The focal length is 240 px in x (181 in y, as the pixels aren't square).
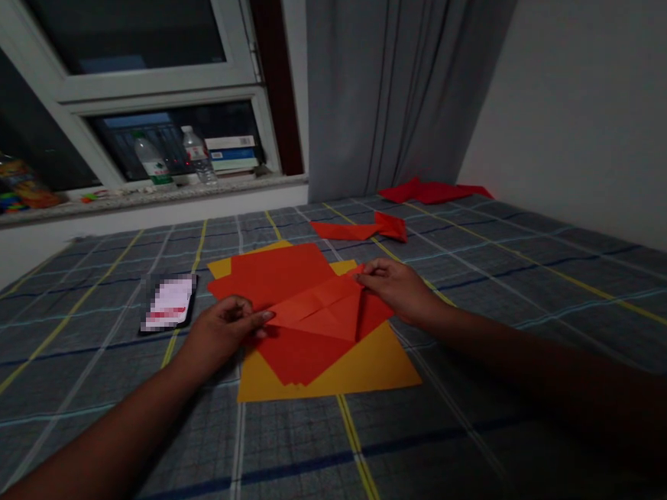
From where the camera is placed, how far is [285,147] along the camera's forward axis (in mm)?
757

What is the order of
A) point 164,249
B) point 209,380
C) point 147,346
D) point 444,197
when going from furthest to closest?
1. point 444,197
2. point 164,249
3. point 147,346
4. point 209,380

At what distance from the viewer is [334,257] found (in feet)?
1.813

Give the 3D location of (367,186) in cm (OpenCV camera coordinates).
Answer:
(11.9, -31.1, 91.6)

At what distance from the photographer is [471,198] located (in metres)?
0.830

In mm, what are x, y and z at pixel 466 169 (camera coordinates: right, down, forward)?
(459, -381, 937)

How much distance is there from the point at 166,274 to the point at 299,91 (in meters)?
0.733

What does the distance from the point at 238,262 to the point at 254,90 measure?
0.712 metres

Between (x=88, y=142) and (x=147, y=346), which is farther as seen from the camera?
(x=88, y=142)

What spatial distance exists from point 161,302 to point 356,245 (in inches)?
17.48

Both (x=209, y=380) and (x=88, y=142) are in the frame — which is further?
(x=88, y=142)

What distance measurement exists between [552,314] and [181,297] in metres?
0.587

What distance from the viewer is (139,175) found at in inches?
31.30

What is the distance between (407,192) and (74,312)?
990mm

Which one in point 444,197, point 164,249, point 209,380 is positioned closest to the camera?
point 209,380

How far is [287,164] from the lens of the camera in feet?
2.604

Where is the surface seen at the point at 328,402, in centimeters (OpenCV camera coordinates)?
(-0.7, 22.2, 27.7)

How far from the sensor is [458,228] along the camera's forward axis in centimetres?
65.4

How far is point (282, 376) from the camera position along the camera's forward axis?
0.996 ft

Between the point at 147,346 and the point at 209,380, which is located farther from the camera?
the point at 147,346

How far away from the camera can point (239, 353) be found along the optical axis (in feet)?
1.073

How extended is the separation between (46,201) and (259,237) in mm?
723

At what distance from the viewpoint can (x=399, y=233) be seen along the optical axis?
62.1cm
